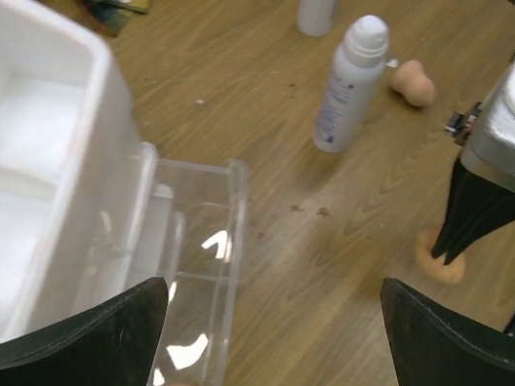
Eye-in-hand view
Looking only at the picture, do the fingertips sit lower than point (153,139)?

Yep.

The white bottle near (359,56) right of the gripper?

yep

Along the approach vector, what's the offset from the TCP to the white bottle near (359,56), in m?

Approx. 0.220 m.

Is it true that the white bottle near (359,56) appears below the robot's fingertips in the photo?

Nope.

